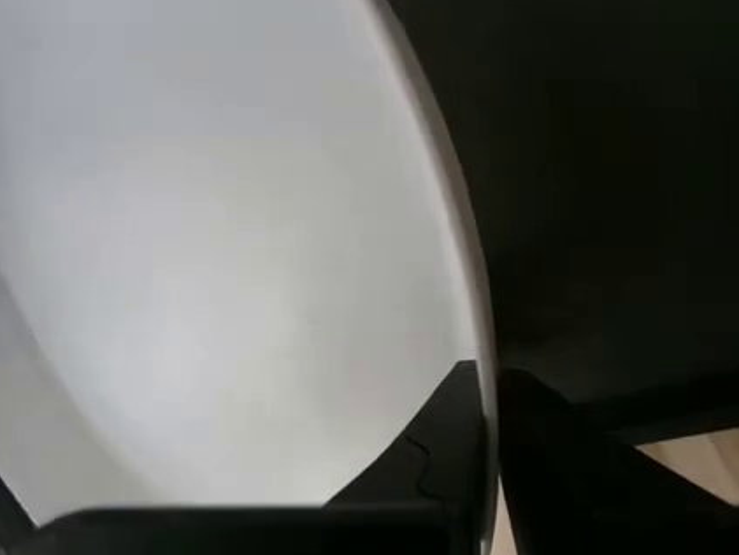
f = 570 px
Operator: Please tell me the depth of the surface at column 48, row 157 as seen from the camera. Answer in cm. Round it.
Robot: 19
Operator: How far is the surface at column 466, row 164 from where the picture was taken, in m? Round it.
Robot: 0.31
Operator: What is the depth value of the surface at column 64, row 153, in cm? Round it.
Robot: 18
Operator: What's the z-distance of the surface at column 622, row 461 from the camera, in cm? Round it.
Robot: 6
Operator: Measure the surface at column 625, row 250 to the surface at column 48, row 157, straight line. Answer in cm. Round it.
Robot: 24
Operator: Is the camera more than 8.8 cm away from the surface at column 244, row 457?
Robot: yes
